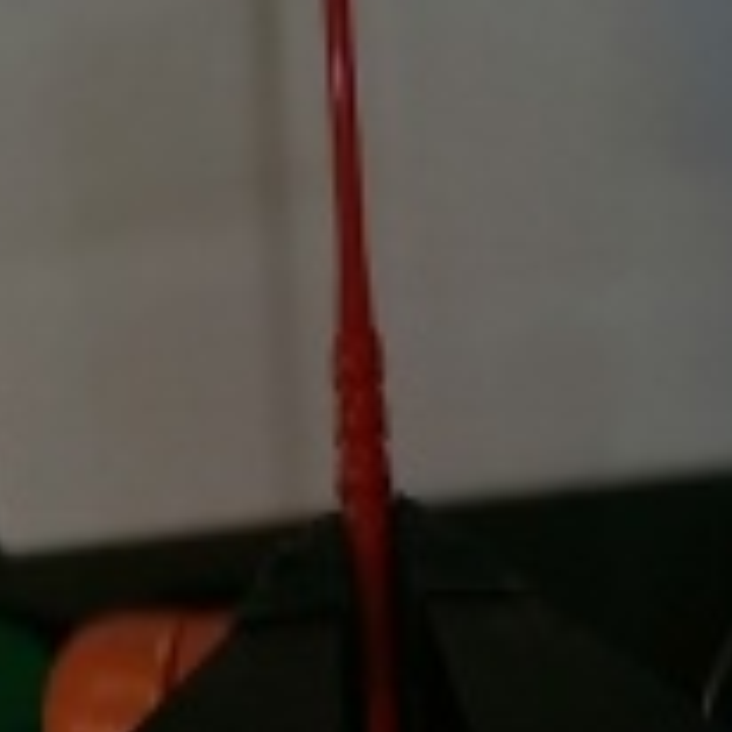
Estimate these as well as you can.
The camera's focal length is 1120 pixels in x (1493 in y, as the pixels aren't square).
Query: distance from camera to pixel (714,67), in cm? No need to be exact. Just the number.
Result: 22
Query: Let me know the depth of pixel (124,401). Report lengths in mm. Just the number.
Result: 254
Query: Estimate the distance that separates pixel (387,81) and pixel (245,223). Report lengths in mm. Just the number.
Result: 39
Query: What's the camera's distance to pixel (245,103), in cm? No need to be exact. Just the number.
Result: 24
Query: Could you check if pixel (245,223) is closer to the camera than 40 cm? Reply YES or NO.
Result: YES
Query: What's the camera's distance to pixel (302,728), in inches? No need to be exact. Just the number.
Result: 4
